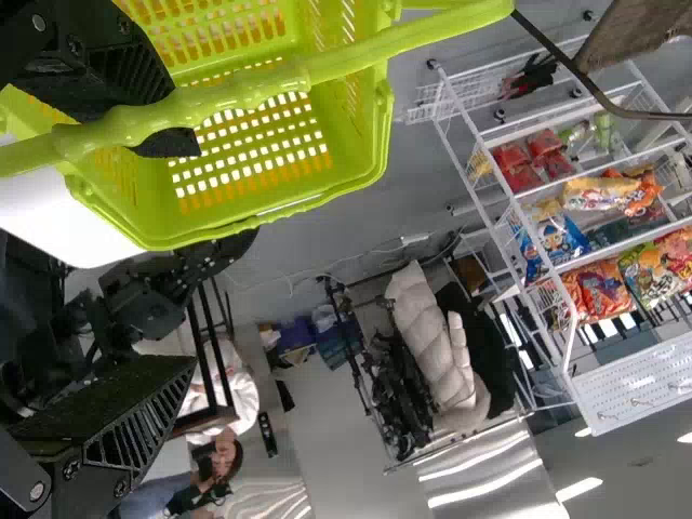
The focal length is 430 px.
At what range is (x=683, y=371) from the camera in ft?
4.810

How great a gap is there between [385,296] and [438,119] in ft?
5.842

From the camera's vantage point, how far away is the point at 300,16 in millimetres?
446

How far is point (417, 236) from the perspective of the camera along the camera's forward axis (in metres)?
3.322

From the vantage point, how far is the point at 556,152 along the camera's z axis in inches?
64.17

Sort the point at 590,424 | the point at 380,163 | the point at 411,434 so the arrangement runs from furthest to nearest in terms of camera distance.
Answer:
the point at 411,434
the point at 590,424
the point at 380,163

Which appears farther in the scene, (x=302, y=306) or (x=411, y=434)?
(x=302, y=306)

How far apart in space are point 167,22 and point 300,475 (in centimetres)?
372.2

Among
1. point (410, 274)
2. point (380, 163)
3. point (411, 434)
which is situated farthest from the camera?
point (410, 274)

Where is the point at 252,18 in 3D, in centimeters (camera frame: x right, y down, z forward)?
(-9.9, -25.3, 45.0)

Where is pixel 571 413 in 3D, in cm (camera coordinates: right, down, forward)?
(426.4, 298.5, 793.4)

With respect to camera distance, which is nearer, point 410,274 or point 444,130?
point 444,130

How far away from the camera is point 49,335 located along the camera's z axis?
425 millimetres

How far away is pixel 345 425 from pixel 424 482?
47.91 inches

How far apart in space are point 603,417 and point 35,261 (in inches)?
74.86

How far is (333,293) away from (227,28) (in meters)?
3.251

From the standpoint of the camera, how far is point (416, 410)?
10.424 ft

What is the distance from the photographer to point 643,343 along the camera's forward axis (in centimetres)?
561.1

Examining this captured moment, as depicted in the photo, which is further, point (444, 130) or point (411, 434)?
point (411, 434)

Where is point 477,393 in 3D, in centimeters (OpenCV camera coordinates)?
(99.3, 103.5, 318.0)

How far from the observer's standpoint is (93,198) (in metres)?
0.322

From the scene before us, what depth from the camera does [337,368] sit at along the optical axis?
4.688 metres

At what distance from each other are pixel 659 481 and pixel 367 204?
427.3 centimetres
